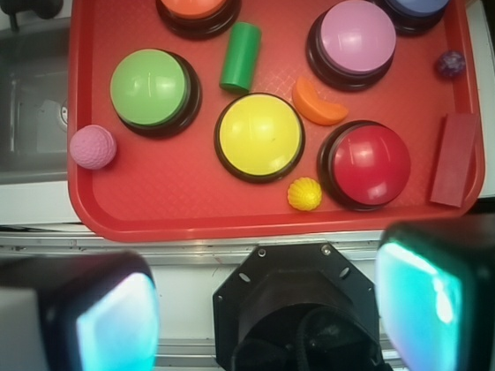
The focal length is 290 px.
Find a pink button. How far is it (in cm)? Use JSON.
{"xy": [356, 35], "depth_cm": 25.8}
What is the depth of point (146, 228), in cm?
27.6
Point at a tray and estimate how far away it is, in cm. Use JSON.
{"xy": [176, 215], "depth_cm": 28.4}
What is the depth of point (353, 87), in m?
0.28
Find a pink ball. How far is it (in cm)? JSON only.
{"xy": [92, 147], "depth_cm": 25.9}
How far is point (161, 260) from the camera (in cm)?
28.2
